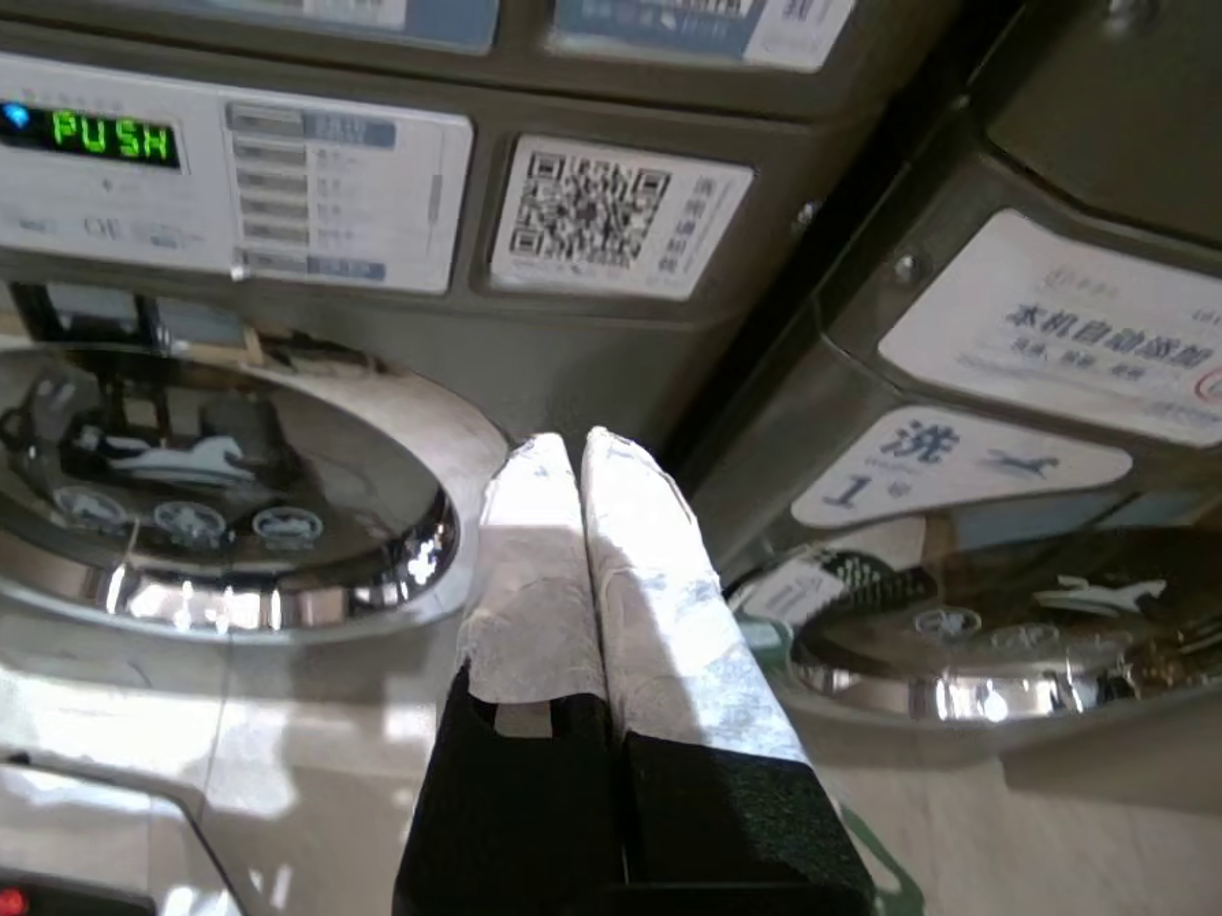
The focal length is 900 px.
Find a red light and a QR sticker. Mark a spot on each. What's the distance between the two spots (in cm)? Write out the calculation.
Red light: at (11, 900), depth: about 82.4 cm
QR sticker: at (618, 213), depth: about 39.1 cm
Difference across the image: about 71.4 cm
Depth difference = 82.4 - 39.1 = 43.3 cm
Straight-line distance = sqrt(difference across the image^2 + depth difference^2) = sqrt(71.4^2 + 43.3^2) = 83.5 cm
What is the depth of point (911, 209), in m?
0.40
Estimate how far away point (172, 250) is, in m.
0.40
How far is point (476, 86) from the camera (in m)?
0.33
